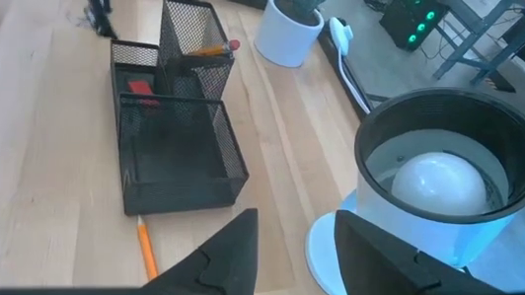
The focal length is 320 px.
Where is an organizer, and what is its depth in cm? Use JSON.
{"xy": [183, 164], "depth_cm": 33.5}
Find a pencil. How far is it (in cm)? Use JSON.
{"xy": [143, 235], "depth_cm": 27.6}
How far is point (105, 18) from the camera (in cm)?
42.8
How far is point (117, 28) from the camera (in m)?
0.433
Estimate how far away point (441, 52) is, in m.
3.173
